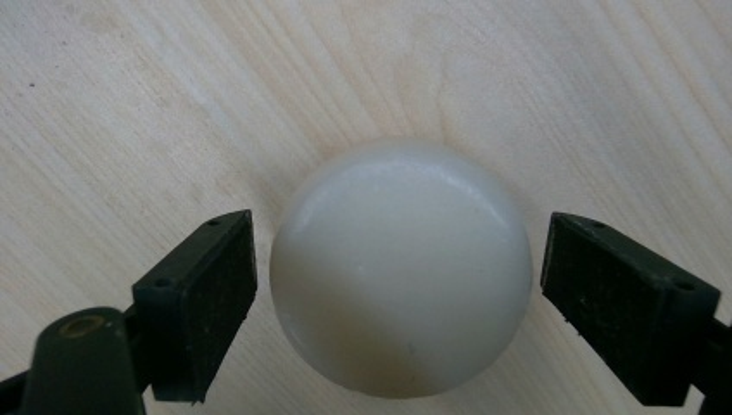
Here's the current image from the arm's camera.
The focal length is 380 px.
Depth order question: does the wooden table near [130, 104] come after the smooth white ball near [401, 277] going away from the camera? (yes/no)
Yes
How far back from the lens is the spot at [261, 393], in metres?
Roughly 0.133 m
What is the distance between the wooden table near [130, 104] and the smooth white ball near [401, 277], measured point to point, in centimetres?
Roughly 9.9 cm
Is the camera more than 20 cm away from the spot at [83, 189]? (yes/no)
No
